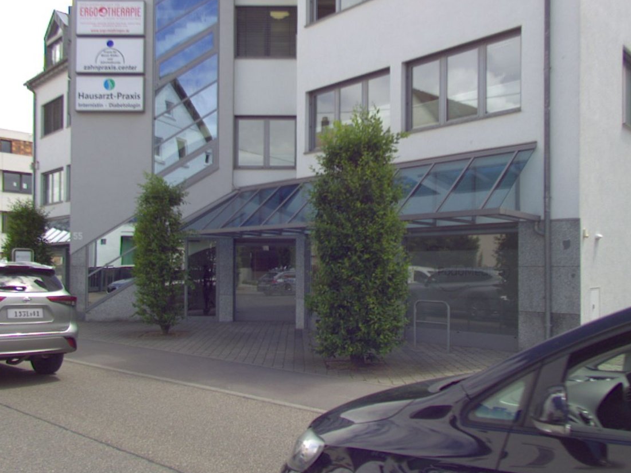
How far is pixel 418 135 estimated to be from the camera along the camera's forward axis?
1241 cm

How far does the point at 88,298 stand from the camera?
314 inches

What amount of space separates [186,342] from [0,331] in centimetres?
552

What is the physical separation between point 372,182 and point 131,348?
6006 mm

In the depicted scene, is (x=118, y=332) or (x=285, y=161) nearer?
(x=118, y=332)

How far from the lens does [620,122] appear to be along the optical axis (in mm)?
11722

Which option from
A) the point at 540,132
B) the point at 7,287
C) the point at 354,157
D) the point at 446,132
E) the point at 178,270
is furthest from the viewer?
the point at 178,270

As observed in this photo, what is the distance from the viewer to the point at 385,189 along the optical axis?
906cm

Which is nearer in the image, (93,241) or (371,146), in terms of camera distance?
(371,146)

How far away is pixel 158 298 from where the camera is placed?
1334 cm

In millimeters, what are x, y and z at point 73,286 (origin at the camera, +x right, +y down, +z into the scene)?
(-3372, 679, 7851)

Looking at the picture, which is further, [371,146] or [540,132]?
[540,132]

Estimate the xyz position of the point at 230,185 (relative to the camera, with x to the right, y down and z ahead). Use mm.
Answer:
(-2474, -1424, 16613)

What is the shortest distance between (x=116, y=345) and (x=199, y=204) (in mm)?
5657

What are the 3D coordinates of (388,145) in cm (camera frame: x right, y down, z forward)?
(116, -140, 919)

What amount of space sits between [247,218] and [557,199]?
348 inches

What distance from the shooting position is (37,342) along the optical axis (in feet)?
23.7

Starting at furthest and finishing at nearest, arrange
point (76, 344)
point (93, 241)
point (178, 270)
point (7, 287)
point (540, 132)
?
point (93, 241) → point (178, 270) → point (540, 132) → point (76, 344) → point (7, 287)

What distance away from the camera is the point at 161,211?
13271 mm

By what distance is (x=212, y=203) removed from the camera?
16.6 metres

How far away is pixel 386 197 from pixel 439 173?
318 centimetres

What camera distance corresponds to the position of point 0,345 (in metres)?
6.89

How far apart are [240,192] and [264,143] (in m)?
3.09
